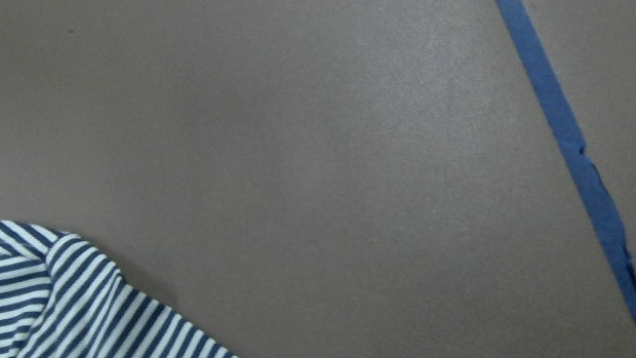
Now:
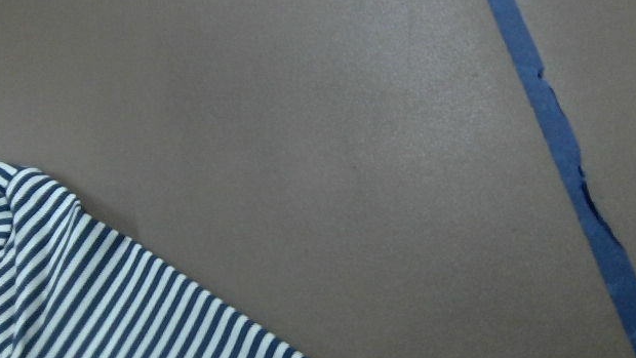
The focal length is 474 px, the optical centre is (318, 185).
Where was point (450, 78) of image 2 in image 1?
[491, 152]
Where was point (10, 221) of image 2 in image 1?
[49, 287]
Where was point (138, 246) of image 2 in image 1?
[178, 317]
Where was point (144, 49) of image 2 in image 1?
[181, 114]
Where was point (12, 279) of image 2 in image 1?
[52, 348]
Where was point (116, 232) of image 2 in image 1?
[156, 302]
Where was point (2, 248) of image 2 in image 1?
[40, 315]
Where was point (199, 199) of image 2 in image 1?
[239, 269]
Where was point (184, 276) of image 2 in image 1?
[224, 349]
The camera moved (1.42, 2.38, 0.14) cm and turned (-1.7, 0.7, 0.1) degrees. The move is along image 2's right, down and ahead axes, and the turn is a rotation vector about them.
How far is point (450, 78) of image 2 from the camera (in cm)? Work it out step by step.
In image 1: (491, 152)
Lens distortion: small
Without the rotation = (491, 152) rotated by (1.7, -0.7, -0.1) degrees = (485, 138)
Shift in y = 138 - 78 = 60 px
Pixels from centre = 138 - 185 = -47 px
Depth = (focal length × move down - pixels from centre × move ahead) / shift = (474 × 2.38 - (-47) × 0.14) / 60 = (1128.12 - (-6.58)) / 60 = 1134.7 / 60 = 18.9 cm
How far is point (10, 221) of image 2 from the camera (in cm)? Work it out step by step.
In image 1: (49, 287)
Lens distortion: small
Without the rotation = (49, 287) rotated by (1.7, -0.7, -0.1) degrees = (43, 274)
Shift in y = 274 - 221 = 53 px
Pixels from centre = 274 - 185 = 89 px
Depth = (focal length × move down - pixels from centre × move ahead) / shift = (474 × 2.38 - 89 × 0.14) / 53 = (1128.12 - 12.46) / 53 = 1115.66 / 53 = 21.1 cm
